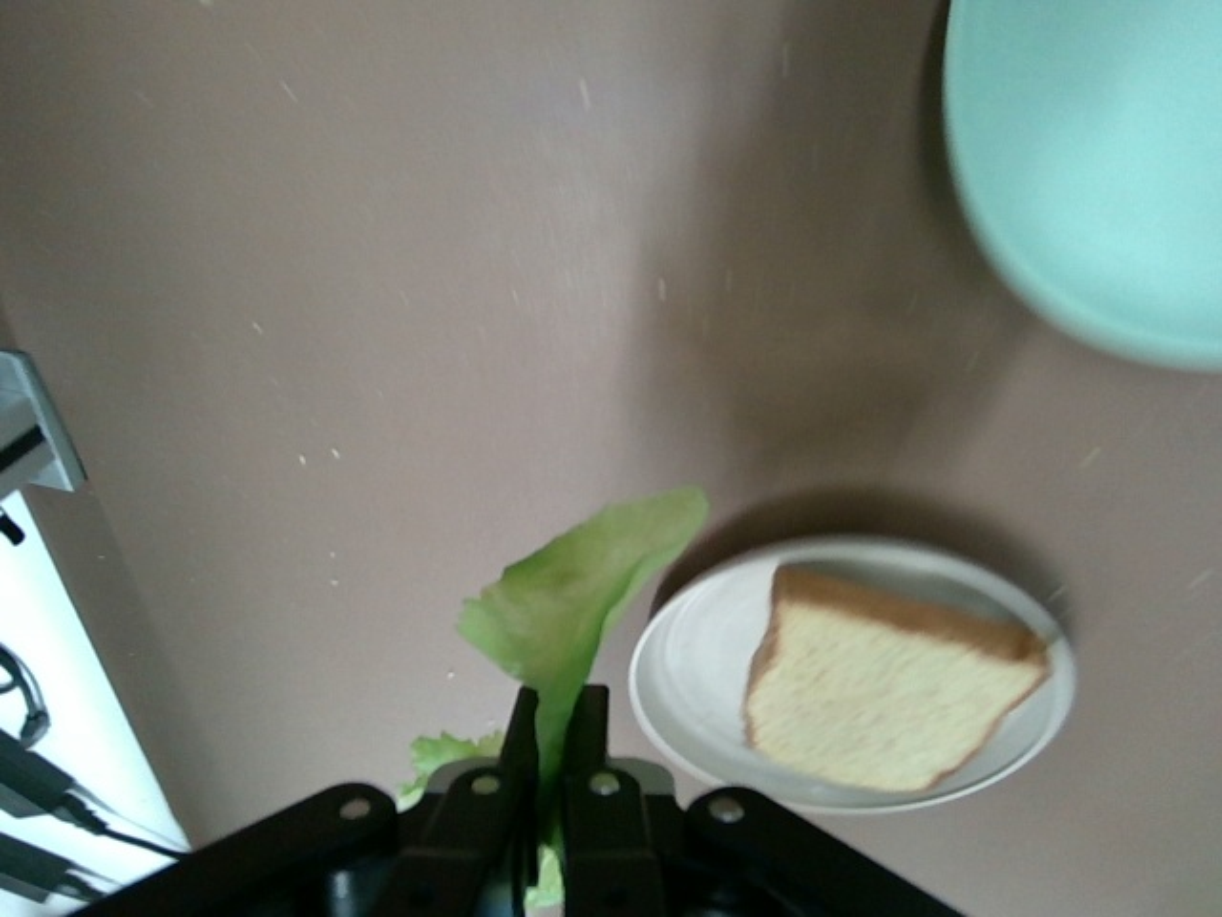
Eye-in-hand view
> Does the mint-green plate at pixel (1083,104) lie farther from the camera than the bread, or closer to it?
Closer.
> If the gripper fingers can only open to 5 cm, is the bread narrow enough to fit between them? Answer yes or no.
No.
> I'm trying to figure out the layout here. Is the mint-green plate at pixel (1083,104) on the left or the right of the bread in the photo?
Right.
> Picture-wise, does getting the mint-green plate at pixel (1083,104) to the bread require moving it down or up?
Down.
